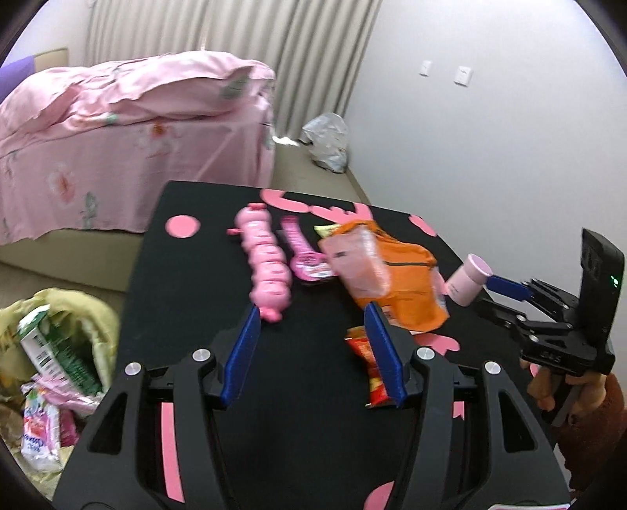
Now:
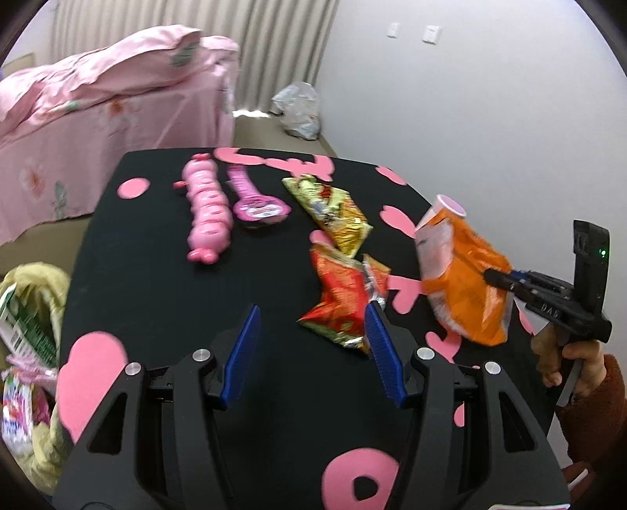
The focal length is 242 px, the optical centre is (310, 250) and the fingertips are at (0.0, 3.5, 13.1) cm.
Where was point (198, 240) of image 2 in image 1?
[261, 298]
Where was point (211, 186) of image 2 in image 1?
[268, 241]
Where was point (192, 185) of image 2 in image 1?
[248, 235]
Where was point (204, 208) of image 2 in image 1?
[265, 265]
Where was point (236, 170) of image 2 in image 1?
[288, 222]
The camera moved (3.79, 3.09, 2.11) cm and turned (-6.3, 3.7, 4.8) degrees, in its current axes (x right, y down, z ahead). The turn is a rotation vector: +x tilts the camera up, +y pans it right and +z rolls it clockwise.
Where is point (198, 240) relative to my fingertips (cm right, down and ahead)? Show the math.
Same point in image 1: (261, 298)
Lens distortion: too large to triangulate
Depth by eye ≈ 17.3 cm
Right of the camera ≈ -8.7 cm
Down from the camera ≈ -0.8 cm
From the fingertips = (right, down, depth) − fingertips = (-8.7, -0.8, 17.3) − (0.0, 3.5, 13.1) = (-8.7, -4.3, 4.2) cm
Between the fingers? no
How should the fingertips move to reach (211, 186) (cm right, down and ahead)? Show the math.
Same point in image 1: (268, 241)
Lens distortion: too large to triangulate
Depth by eye ≈ 21.9 cm
Right of the camera ≈ -9.9 cm
Down from the camera ≈ -6.3 cm
From the fingertips = (right, down, depth) − fingertips = (-9.9, -6.3, 21.9) − (0.0, 3.5, 13.1) = (-9.9, -9.8, 8.8) cm
Between the fingers? no
